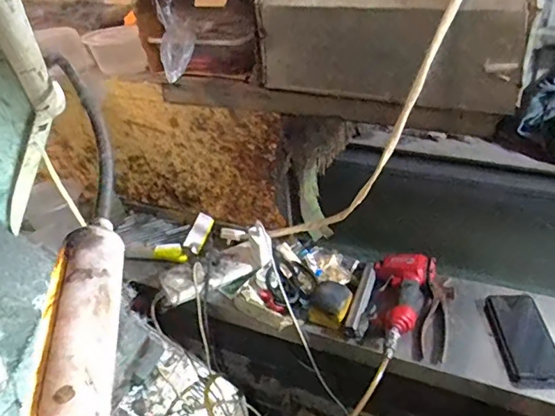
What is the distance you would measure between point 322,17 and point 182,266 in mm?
553

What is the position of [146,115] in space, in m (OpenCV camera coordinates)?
(-0.281, -0.199, 1.056)

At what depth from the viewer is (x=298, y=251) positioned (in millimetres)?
1067

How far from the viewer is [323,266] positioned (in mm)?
1040

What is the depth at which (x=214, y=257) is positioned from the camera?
1.048m

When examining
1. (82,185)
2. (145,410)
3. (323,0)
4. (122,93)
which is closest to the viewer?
(323,0)

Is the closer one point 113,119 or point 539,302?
point 539,302

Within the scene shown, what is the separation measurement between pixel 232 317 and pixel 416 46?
61.3 cm

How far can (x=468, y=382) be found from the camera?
815 millimetres

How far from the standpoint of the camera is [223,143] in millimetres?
1022

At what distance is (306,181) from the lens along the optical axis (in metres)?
1.085

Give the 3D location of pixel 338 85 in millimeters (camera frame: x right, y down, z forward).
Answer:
(108, -215, 863)

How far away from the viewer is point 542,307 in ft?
2.994

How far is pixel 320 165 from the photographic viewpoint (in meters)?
1.143

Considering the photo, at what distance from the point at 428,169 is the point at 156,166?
73.6 cm

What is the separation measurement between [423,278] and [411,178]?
48.1 centimetres

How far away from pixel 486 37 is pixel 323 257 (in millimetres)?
527

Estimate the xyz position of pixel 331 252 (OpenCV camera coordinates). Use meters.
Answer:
(0.122, 0.099, 1.102)

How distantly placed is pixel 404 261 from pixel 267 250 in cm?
27.6

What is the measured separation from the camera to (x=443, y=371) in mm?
824

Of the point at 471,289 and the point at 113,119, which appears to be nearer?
the point at 471,289

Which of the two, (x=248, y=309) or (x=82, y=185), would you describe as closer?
(x=248, y=309)

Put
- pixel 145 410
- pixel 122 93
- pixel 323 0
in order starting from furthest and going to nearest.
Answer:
1. pixel 122 93
2. pixel 145 410
3. pixel 323 0
